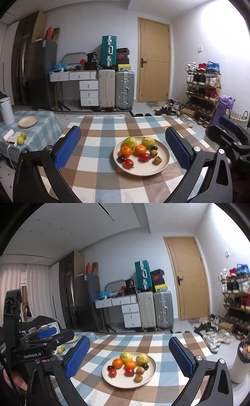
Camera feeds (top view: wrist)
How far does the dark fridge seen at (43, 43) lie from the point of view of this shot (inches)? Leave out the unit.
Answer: 48.2
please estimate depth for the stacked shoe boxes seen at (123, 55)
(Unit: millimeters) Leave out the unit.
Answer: 1871
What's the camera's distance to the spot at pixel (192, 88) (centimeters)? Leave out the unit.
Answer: 160.8
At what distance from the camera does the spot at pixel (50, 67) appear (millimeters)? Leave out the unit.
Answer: 1592
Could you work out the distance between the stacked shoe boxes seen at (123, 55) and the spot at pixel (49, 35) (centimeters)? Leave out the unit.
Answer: 184.3
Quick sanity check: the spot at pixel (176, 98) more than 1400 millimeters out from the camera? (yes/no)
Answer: Yes.
